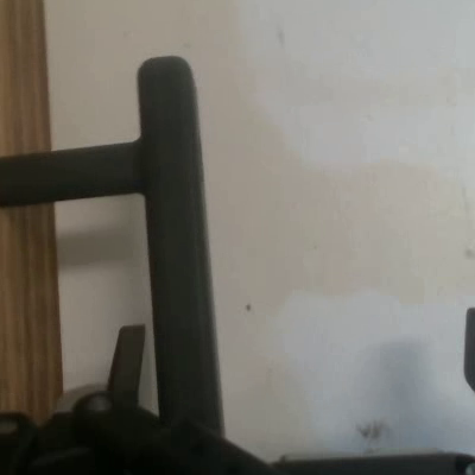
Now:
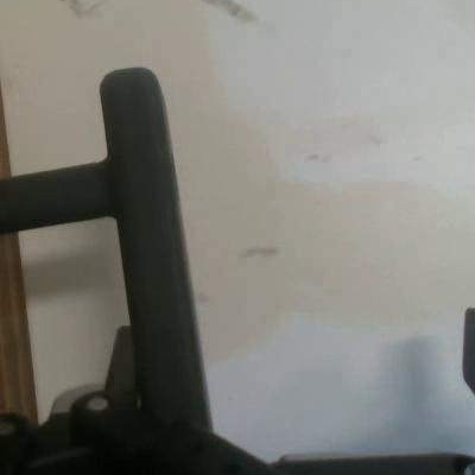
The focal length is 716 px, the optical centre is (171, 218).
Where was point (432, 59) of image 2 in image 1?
out of view
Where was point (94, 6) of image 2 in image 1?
out of view
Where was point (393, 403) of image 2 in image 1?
out of view
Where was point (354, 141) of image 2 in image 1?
out of view
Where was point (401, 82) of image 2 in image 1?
out of view
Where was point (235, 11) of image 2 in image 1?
out of view
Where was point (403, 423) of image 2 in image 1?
out of view
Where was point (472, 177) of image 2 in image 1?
out of view
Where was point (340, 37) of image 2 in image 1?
out of view
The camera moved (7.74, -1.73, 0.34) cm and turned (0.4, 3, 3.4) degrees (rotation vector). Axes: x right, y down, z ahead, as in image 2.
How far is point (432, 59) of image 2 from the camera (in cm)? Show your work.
Match in image 1: out of view, so can't triangulate
Depth by eye ≈ 23.2 cm
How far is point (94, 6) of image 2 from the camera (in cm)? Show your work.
Match in image 1: out of view, so can't triangulate
Depth by eye ≈ 24.7 cm
